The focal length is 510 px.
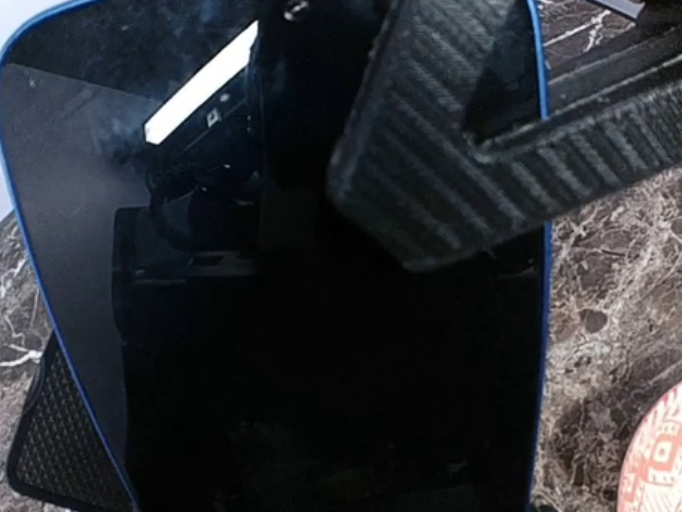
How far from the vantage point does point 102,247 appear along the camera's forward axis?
6.5cm

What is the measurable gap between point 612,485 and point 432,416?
0.220 metres

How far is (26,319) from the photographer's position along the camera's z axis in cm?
38.2

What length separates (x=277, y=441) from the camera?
0.251 ft

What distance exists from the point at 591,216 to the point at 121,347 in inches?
12.26

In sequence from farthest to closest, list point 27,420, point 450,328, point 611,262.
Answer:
point 611,262
point 27,420
point 450,328

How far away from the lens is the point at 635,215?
301 millimetres

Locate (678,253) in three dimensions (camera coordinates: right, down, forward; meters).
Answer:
(0.216, -0.003, 0.279)

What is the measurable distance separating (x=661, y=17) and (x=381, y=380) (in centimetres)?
7.4

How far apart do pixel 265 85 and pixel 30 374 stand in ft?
1.298

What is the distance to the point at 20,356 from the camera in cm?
36.1

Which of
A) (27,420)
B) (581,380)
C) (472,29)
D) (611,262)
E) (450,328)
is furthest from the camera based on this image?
(611,262)

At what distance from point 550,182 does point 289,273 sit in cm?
3.3

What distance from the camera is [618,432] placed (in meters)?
0.236

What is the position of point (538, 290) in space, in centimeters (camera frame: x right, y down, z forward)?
(2.6, 0.5, 6.4)

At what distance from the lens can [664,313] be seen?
0.861 ft

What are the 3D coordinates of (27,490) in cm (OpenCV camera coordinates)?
(-9.8, 7.2, 12.7)

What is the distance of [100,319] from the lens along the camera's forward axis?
70 mm

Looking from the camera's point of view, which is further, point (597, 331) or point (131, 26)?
point (597, 331)

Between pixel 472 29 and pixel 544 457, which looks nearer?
pixel 472 29

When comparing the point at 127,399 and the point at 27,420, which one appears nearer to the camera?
the point at 127,399

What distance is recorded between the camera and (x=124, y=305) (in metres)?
0.069

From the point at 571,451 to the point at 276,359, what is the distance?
0.757 ft
